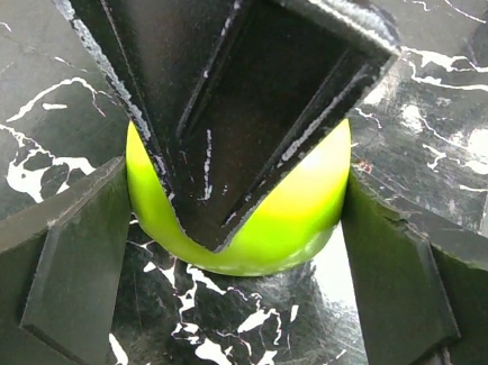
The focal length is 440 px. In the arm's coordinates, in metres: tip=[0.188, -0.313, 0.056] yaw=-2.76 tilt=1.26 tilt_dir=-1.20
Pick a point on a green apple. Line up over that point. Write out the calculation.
Green apple: at (291, 224)
Going straight down, the gripper lands at: (238, 177)
Offset right in the image ≈ 0.015 m
Offset up in the image ≈ -0.019 m
Image right, in the arm's axes = (cos(yaw), sin(yaw)) = (cos(-2.76), sin(-2.76)) = (-0.928, -0.372)
Image up, in the arm's axes = (-sin(yaw), cos(yaw)) = (0.372, -0.928)
Move = offset right · image right + offset up · image up = 0.015 · (-0.928, -0.372) + (-0.019) · (0.372, -0.928) = (-0.021, 0.012) m
Target = tip + move = (0.188, -0.313) + (-0.021, 0.012) = (0.167, -0.301) m
Distance to move = √((-0.021)² + 0.012²) = 0.024 m
Lined up before the move (within 0.02 m)? 0.024 ≥ 0.02, so no
